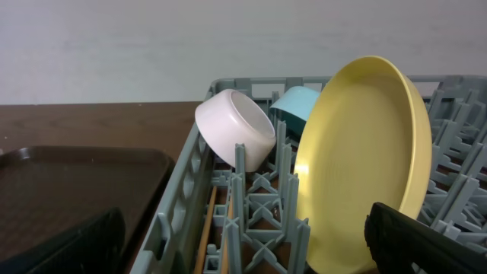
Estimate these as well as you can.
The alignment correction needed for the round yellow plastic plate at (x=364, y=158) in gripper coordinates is 10.9 centimeters to the right and 3.8 centimeters down.
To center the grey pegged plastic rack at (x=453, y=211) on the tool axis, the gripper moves 20.9 centimeters to the right and 9.7 centimeters down.
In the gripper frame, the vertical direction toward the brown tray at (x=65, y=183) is down.
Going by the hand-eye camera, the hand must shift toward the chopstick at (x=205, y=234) down.
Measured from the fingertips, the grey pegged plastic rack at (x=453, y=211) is 25.9 centimeters away.
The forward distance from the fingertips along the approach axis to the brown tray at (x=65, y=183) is 23.1 centimeters.
